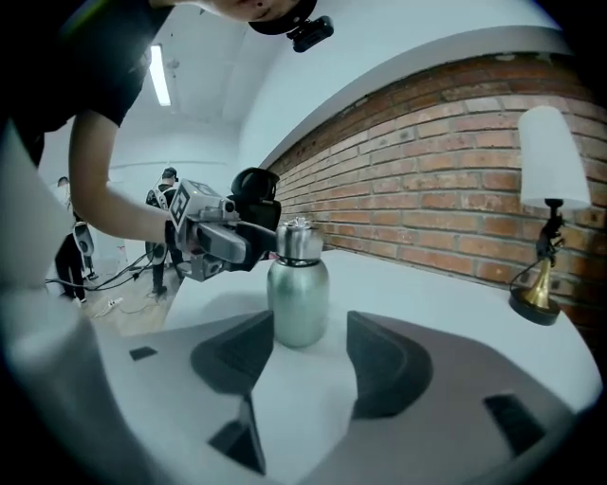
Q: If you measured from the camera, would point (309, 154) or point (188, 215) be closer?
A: Point (188, 215)
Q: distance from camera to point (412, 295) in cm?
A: 26.0cm
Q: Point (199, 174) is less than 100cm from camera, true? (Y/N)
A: N
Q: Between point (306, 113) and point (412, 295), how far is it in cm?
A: 87.8cm
